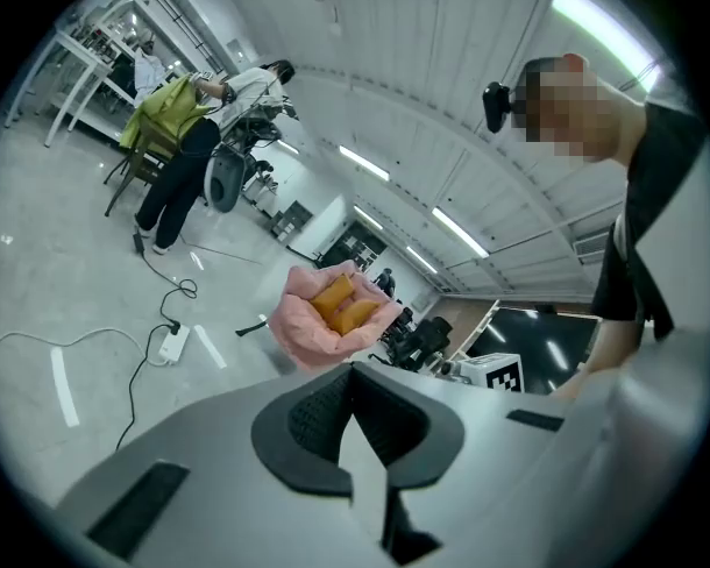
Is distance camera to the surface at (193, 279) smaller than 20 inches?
No

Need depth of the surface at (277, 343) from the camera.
Roughly 48.0 inches

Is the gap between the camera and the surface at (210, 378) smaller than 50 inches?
Yes

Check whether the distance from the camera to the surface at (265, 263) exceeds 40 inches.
Yes

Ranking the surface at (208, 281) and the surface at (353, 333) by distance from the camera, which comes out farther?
The surface at (208, 281)

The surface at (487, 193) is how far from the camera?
Roughly 77.5 inches

